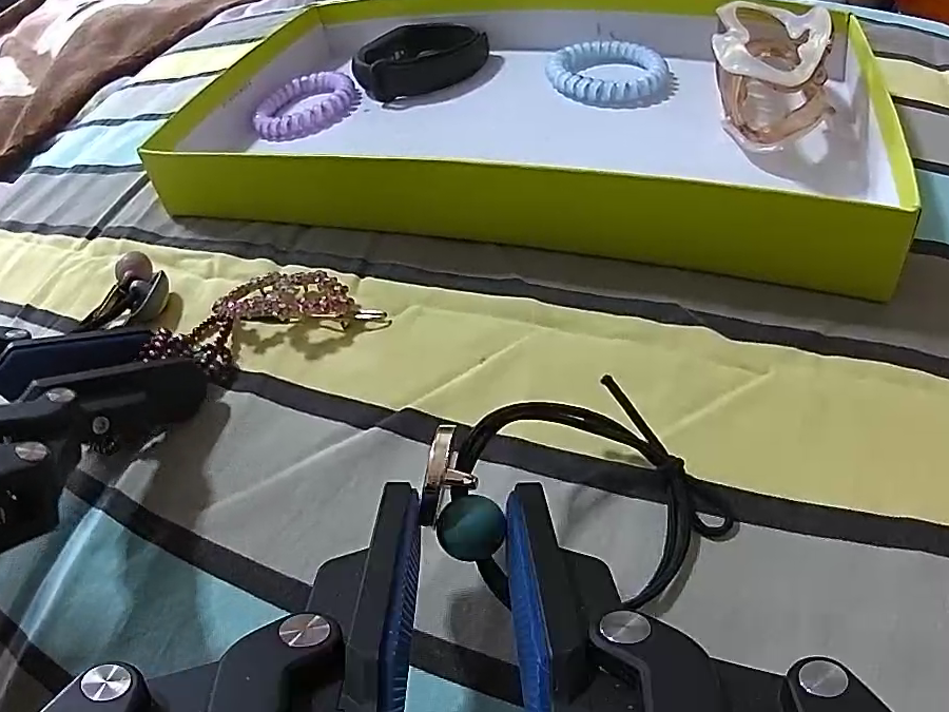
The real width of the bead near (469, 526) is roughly 1.3 centimetres.
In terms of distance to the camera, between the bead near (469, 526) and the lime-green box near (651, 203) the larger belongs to the lime-green box.
